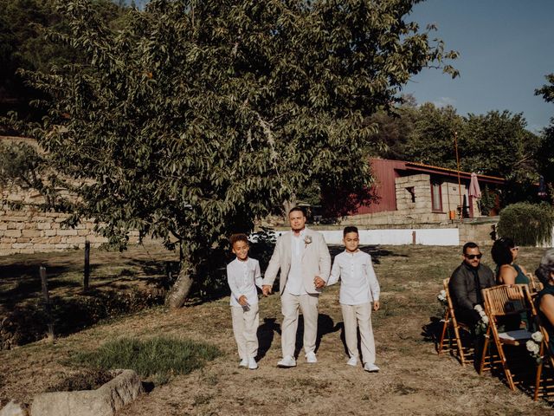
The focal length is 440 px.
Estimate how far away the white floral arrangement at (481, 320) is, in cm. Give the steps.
Edges: (480, 304), (482, 334)
Actual size: about 35.6 cm
Size in pixels = sqrt((482 - 480)^2 + (334 - 304)^2) = 30 px
Depth = focal length * actual size / size in pixels = 440 * 35.6 / 30 = 522.1 cm
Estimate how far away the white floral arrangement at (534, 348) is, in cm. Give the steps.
Edges: (539, 331), (537, 362)
Actual size: about 31.2 cm
Size in pixels = sqrt((539 - 537)^2 + (362 - 331)^2) = 31 px
Depth = focal length * actual size / size in pixels = 440 * 31.2 / 31 = 442.8 cm
